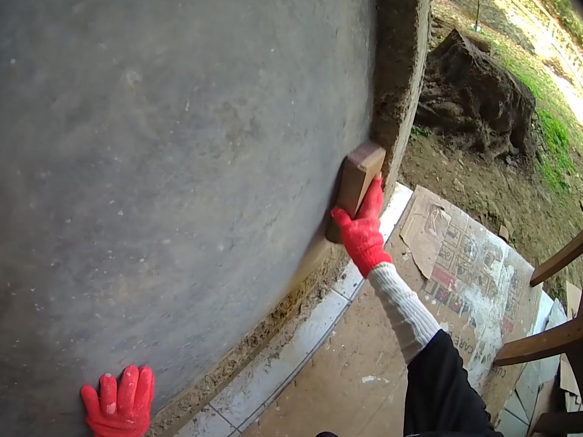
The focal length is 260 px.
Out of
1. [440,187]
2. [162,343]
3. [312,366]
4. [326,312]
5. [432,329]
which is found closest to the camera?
[162,343]

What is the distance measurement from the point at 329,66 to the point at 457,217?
2.115 feet

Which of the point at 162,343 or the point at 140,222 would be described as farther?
the point at 162,343

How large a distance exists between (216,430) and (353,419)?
0.31 m

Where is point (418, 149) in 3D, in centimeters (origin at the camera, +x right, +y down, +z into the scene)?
(50.6, -27.0, 89.4)

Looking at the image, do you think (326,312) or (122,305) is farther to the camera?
(326,312)

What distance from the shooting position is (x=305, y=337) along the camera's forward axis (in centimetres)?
53.3

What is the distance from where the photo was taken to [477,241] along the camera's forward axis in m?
0.61

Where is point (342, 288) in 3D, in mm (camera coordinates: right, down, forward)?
(125, 165, 589)

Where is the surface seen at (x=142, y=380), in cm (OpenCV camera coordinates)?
(-16.3, 18.5, 21.1)

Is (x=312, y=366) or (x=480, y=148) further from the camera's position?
(x=480, y=148)

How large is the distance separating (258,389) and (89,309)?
1.499 feet

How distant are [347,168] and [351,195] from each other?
0.05 m

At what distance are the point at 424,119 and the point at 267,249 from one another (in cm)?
95.3

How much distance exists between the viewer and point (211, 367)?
422 mm

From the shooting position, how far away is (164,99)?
0.392 feet

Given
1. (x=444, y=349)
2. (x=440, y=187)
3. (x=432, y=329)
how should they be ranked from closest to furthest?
(x=444, y=349)
(x=432, y=329)
(x=440, y=187)

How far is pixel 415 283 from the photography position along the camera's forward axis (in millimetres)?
575

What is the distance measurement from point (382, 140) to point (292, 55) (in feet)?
0.95

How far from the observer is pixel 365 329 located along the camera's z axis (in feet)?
1.73

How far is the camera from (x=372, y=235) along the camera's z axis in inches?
15.95

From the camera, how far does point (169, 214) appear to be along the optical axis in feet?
0.55

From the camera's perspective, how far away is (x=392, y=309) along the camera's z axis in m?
0.35
